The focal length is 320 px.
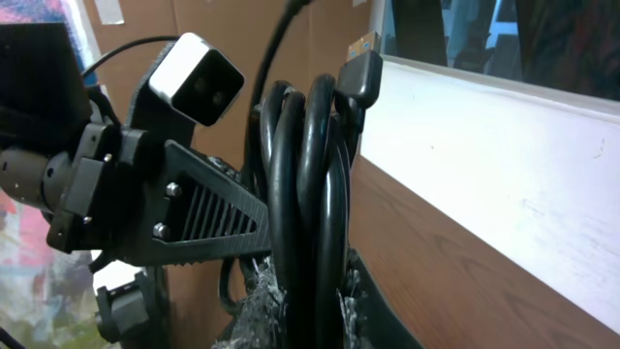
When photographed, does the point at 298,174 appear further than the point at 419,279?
No

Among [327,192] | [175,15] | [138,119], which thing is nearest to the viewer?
[327,192]

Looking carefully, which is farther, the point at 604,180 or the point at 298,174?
the point at 604,180

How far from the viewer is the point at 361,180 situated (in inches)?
42.35

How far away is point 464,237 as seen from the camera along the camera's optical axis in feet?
2.620

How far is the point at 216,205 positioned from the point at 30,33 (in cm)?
13.9

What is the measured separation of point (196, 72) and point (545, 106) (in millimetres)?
692

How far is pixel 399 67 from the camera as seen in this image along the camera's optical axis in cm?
96.9

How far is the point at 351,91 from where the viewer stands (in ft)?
0.339

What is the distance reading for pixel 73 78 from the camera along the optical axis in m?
0.190

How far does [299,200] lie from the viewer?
0.079m

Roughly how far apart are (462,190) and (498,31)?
0.391 meters

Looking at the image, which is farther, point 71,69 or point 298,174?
point 71,69

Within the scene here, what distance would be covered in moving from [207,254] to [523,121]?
72.4cm

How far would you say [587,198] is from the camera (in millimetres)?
573

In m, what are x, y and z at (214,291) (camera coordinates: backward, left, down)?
(-0.654, 0.193, 0.247)

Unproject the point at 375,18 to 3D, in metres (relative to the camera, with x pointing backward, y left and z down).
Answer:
(-1.025, -0.223, -0.505)

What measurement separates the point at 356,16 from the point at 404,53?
0.194 m

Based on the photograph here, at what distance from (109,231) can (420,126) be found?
2.941 ft

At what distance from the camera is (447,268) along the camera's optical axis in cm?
70.9

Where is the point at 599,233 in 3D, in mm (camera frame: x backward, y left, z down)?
(-564, -529, 109)

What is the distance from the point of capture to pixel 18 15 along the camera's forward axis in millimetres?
689

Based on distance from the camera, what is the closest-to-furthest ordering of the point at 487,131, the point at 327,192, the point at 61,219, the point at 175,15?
1. the point at 327,192
2. the point at 61,219
3. the point at 487,131
4. the point at 175,15
